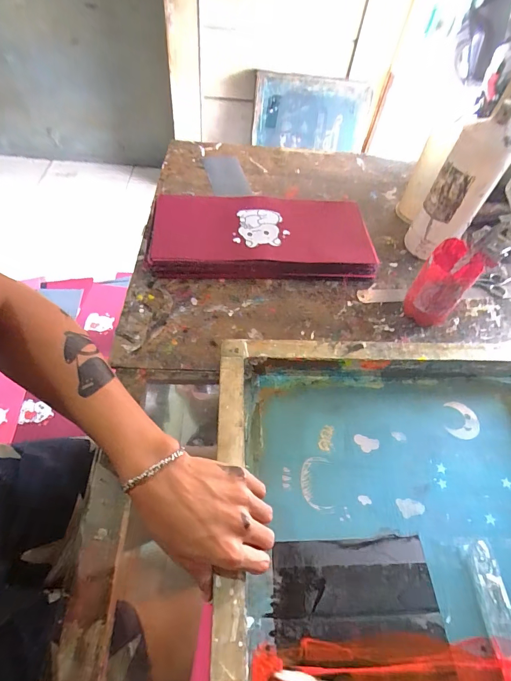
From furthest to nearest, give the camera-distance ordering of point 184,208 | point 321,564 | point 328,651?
point 184,208 > point 321,564 > point 328,651

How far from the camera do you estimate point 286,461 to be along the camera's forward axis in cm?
40.9

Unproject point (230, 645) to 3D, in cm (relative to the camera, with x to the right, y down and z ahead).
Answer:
(-2.0, 24.3, 28.5)

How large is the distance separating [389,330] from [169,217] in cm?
43.2

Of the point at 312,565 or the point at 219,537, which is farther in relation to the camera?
the point at 312,565

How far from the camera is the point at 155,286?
0.549 metres

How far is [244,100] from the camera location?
1.301 meters

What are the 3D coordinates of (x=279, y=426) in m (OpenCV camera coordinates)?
(0.029, 0.104, 0.434)

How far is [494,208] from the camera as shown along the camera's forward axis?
2.228 feet

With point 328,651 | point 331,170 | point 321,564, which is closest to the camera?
point 328,651

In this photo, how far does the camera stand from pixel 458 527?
0.384 metres

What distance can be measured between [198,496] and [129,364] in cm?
23.5

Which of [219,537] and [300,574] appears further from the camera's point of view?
[300,574]

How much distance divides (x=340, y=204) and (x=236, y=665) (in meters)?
0.639

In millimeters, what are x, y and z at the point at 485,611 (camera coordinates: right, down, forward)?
(219, 257, 342)

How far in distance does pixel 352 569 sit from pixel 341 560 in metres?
0.013

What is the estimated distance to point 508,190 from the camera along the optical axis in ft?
2.139

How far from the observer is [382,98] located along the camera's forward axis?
1265 millimetres

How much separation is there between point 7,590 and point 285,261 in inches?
20.44

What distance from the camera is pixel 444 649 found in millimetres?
324

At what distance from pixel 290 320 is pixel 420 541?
12.28 inches

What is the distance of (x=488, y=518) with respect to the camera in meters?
0.393
